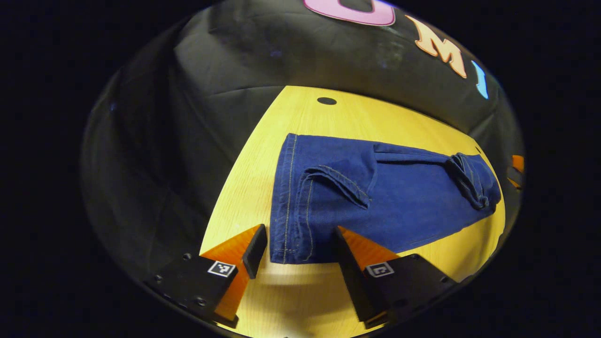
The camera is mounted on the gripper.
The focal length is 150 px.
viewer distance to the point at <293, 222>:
13.5 cm
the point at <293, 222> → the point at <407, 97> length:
54.3 cm
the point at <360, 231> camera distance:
13.2 cm
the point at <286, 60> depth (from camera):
31.4 cm
